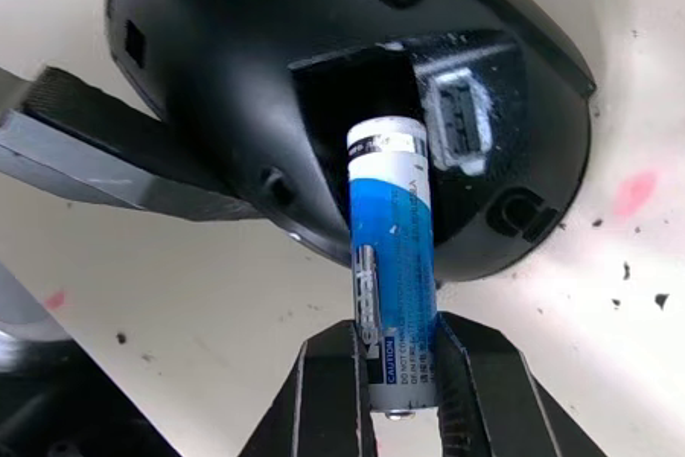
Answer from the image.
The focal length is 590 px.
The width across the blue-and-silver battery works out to 1.3 centimeters.
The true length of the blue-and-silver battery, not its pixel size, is 4.8 centimeters.
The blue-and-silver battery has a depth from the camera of 9.4 centimeters.
